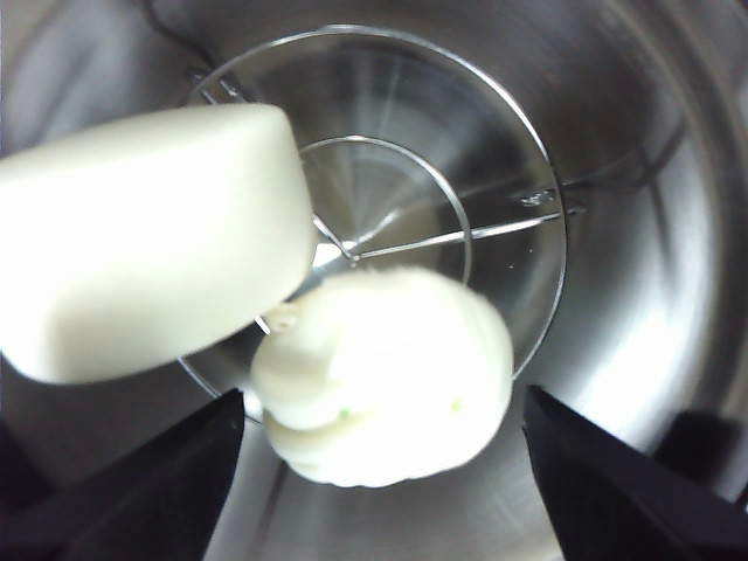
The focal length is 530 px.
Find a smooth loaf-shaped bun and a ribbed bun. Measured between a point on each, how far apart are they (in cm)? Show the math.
Smooth loaf-shaped bun: at (142, 257), depth ~ 8.7 cm
Ribbed bun: at (386, 373), depth ~ 11.3 cm
Gap across the image ~ 4.7 cm
Depth gap = 11.3 - 8.7 = 2.6 cm
Distance = sqrt(gap across the image**2 + depth gap**2) = sqrt(4.7**2 + 2.6**2) = 5.4 cm
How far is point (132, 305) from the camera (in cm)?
8.7
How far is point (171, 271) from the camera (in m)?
0.089
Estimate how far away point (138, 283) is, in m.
0.087
